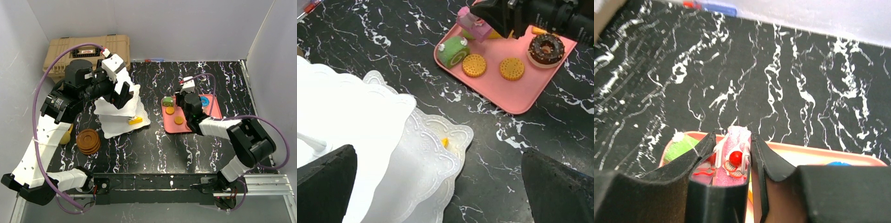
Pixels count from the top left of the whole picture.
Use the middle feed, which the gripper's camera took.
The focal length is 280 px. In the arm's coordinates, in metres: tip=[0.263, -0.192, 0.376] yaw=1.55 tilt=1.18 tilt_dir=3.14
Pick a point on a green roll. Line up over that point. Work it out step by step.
Green roll: pixel (452, 51)
Going straight down, the gripper lands at: (448, 187)
Error right in the picture ≈ 0.010 m
Error up in the picture ≈ 0.243 m
Picture right, in the arm's axes = (cos(yaw), sin(yaw)) = (cos(1.55), sin(1.55)) = (0.021, 1.000)
Picture up, in the arm's axes = (-sin(yaw), cos(yaw)) = (-1.000, 0.021)
Move = error right × picture right + error up × picture up = 0.010 × (0.021, 1.000) + 0.243 × (-1.000, 0.021) = (-0.243, 0.015) m
New position = tip + move = (0.263, -0.192) + (-0.243, 0.015) = (0.020, -0.177) m
Distance to move = √((-0.243)² + 0.015²) = 0.243 m
Lined up to begin with (within 0.02 m)? 0.243 ≥ 0.02, so no
